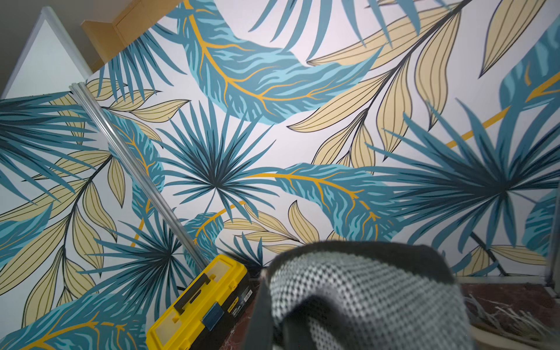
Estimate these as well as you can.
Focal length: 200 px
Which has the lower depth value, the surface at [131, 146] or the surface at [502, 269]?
The surface at [502, 269]
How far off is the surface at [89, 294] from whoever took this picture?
60.2cm
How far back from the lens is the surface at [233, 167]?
68.0cm
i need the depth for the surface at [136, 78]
63.6cm
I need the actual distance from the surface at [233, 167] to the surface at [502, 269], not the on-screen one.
85.8cm
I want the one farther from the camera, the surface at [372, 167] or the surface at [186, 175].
The surface at [186, 175]
